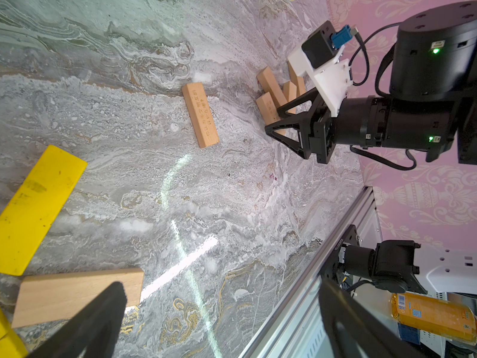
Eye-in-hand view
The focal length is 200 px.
> Find how much the slanted wood block at (265,76) is above or below the end effector axis, per the wrist camera. (in inches) Count down as positive.
-3.0
> The slanted wood block at (265,76) sits on which side of the fingers, left or right?
right
> The slanted wood block at (265,76): how far in front of the fingers, along the direction the hand points (inches)?
12.2
> By how much, and which way, is the slanted yellow block at (7,249) off to the side of the gripper (inches)? Use signs: + is left.
6.0
> How far does the hand have to reach forward to get level with the slanted yellow block at (7,249) (inches)?
1.7
